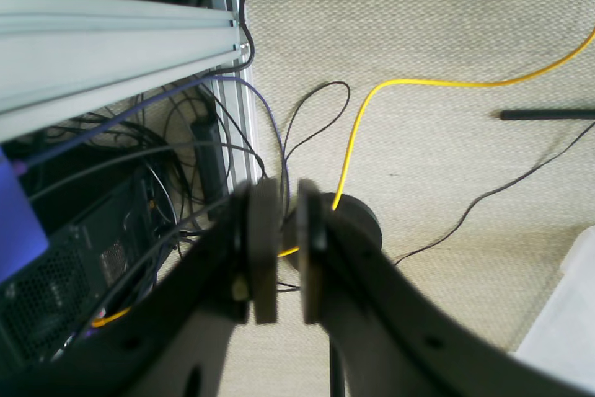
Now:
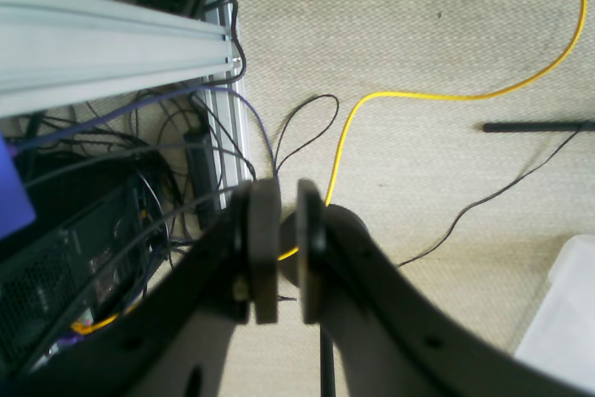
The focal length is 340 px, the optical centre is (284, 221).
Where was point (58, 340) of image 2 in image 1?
[73, 334]
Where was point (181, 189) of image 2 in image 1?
[189, 179]
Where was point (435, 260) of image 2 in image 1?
[445, 250]
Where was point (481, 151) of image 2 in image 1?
[497, 139]
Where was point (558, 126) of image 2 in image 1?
[579, 113]
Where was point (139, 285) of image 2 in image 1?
[150, 275]
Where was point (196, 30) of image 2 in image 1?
[203, 19]
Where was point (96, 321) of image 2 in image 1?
[108, 313]
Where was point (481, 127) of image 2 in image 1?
[499, 115]
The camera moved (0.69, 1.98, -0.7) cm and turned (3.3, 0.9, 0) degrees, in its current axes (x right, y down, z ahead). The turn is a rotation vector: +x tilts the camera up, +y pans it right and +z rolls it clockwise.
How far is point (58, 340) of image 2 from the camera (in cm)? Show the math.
In image 1: (73, 334)
Lens distortion: small
Without the rotation = (73, 334) rotated by (-3.3, -0.9, 0) degrees = (61, 357)
Parallax in y = 357 - 340 = 17 px
Pixels from centre = 357 - 221 = 136 px
Depth = (focal length × move down - pixels from centre × move ahead) / parallax = (340 × 1.98 - 136 × (-0.7)) / 17 = (673.2 - (-95.2)) / 17 = 768.4 / 17 = 45.2 cm
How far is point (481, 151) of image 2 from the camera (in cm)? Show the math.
In image 1: (497, 139)
Lens distortion: small
Without the rotation = (497, 139) rotated by (-3.3, -0.9, 0) degrees = (487, 160)
Parallax in y = 160 - 151 = 9 px, too small to triangulate
Estimated depth ≈ 63.2 cm
